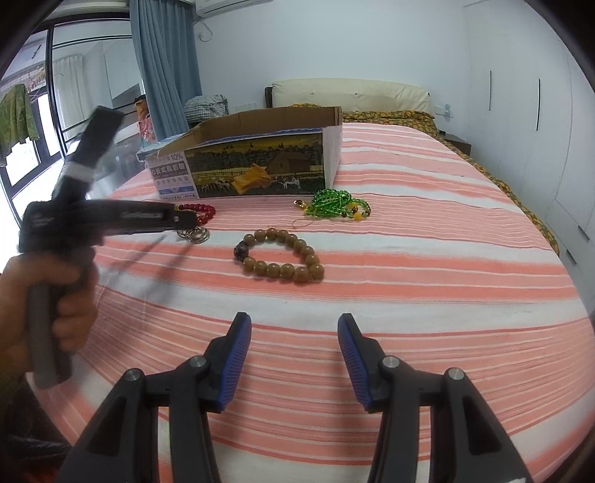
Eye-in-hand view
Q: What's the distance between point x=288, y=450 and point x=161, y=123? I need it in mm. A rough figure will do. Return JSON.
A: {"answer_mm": 2069}
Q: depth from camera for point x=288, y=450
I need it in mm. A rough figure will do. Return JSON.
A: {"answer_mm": 85}
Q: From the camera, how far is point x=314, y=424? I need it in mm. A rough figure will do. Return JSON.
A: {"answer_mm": 96}
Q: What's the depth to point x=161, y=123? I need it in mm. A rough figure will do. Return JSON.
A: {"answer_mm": 1397}
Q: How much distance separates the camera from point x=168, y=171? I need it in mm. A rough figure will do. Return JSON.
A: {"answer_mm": 286}
